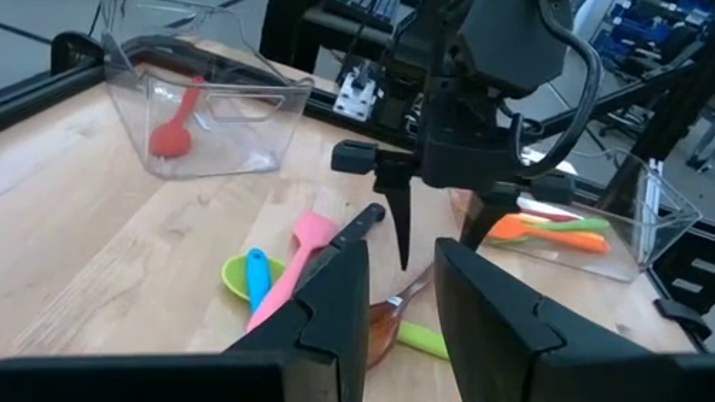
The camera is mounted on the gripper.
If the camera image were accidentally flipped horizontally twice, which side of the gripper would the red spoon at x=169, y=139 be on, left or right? left
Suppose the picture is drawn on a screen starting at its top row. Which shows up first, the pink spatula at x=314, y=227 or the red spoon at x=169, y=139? the red spoon
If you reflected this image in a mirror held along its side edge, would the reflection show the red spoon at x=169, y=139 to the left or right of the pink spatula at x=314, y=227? right
